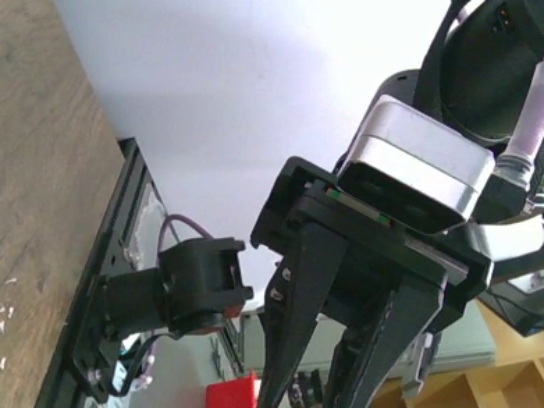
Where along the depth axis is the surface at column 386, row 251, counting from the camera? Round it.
The z-distance from the camera to the surface at column 386, row 251 is 22cm.
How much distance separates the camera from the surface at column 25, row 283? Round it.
The camera sees the surface at column 25, row 283 at a depth of 44cm.
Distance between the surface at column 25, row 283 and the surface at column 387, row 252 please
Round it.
Going straight from the surface at column 25, row 283 to the surface at column 387, row 252 covers 33cm.
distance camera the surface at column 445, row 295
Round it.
The camera depth at the surface at column 445, row 295 is 24cm.
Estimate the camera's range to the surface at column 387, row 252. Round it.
The camera is separated from the surface at column 387, row 252 by 22cm.
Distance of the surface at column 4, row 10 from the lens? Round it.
The surface at column 4, row 10 sits 52cm from the camera.
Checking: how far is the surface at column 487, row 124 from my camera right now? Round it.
The depth of the surface at column 487, row 124 is 25cm.
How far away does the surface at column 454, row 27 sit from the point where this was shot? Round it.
From the viewpoint of this photo, the surface at column 454, row 27 is 28cm away.
